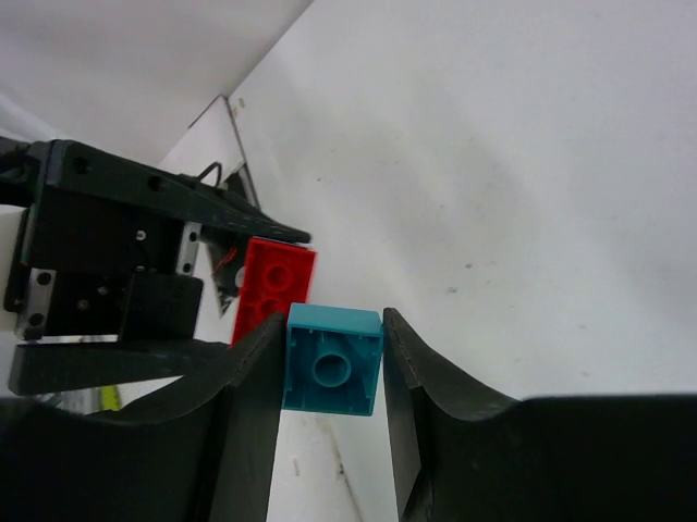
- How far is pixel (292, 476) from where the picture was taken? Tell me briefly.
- Approximately 451 mm.
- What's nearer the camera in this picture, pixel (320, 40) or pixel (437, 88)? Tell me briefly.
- Pixel (437, 88) is closer to the camera.
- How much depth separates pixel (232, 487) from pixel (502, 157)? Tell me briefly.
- Looks like 323 mm.
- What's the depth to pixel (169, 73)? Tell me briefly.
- Around 701 mm.
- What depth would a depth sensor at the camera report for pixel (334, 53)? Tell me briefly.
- Pixel (334, 53) sits about 597 mm away.
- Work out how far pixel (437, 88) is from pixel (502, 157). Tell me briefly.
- approx 125 mm
